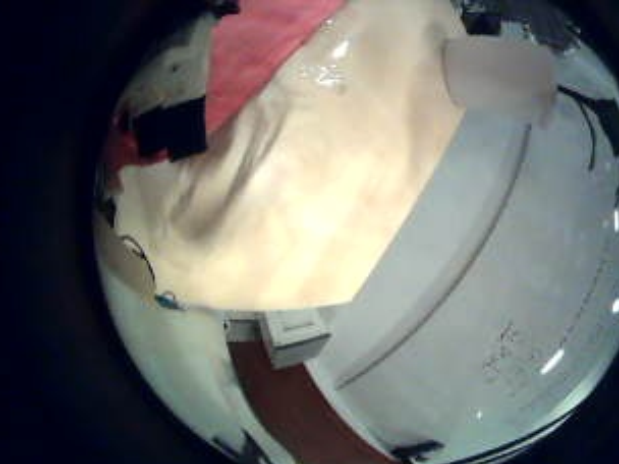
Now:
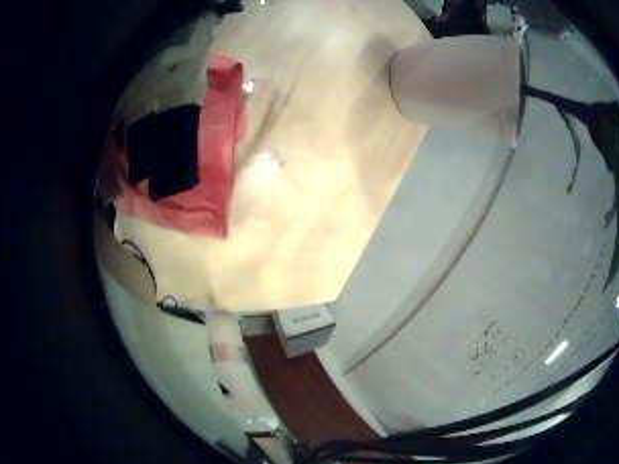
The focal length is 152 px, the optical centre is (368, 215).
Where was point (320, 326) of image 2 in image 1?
[313, 336]
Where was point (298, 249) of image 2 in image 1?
[332, 219]
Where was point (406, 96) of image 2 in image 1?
[455, 79]
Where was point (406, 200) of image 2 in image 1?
[418, 200]
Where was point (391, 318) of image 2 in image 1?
[398, 326]
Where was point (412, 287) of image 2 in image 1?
[423, 292]
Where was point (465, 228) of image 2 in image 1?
[479, 228]
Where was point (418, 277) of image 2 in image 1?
[430, 280]
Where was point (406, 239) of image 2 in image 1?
[417, 240]
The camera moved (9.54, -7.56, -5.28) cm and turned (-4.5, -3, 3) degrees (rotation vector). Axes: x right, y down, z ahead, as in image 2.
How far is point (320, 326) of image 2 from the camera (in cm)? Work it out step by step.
Same point in image 1: (313, 336)
Lens distortion: too large to triangulate
Depth by eye ~ 92.1 cm
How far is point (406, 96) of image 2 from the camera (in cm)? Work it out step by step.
Same point in image 1: (455, 79)
Lens distortion: too large to triangulate
Depth by eye ~ 21.1 cm
